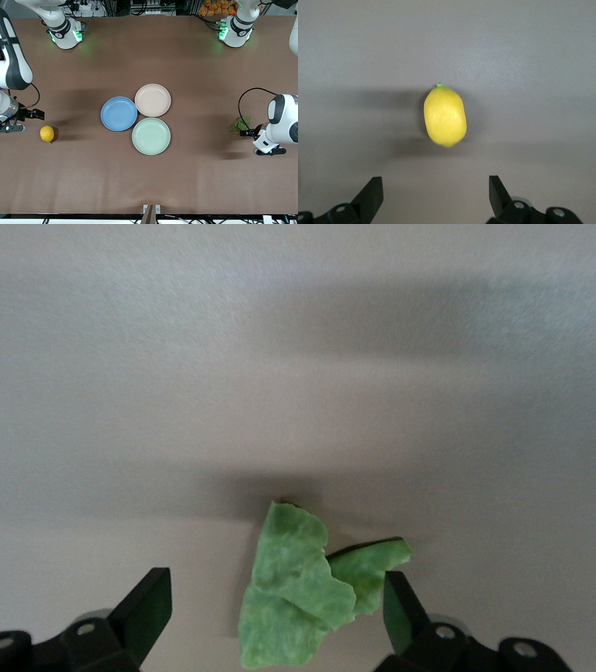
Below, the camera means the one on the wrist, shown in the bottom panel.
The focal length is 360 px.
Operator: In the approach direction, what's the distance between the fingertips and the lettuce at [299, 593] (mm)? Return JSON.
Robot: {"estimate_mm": 39}
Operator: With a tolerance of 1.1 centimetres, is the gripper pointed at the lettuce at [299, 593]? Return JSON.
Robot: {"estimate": false}
